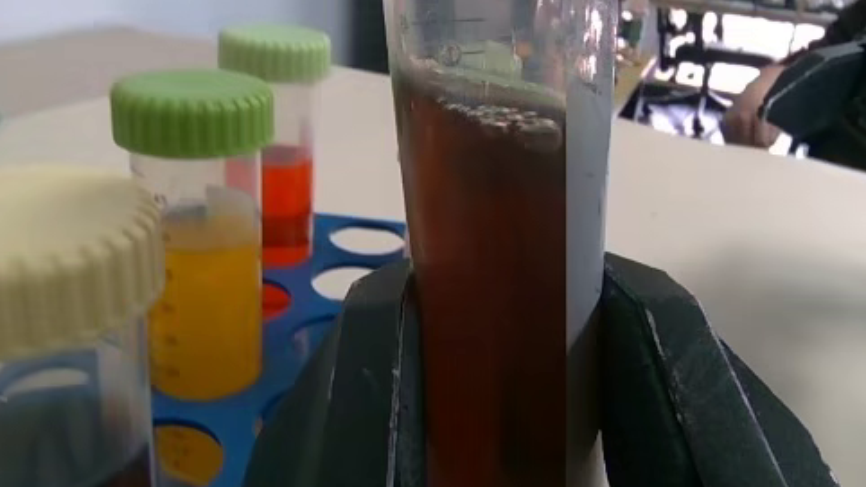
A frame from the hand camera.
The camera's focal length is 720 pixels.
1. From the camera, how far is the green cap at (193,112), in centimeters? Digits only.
14.0
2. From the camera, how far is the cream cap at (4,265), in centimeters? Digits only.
8.0
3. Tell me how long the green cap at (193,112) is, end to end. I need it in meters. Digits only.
0.032
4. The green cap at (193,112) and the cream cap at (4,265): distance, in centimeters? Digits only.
6.5
